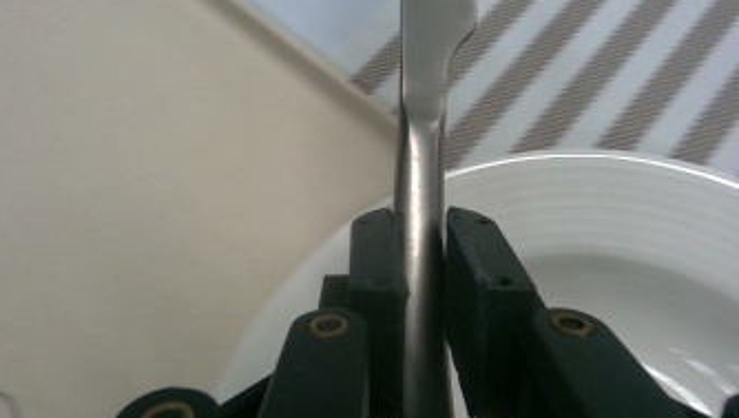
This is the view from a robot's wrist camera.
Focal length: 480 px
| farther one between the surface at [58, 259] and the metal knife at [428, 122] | the surface at [58, 259] |
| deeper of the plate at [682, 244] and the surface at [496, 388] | the plate at [682, 244] |
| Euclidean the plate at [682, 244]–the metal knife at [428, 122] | 8 cm |
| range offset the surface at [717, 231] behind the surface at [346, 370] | 7 cm |
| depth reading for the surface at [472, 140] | 18 cm |
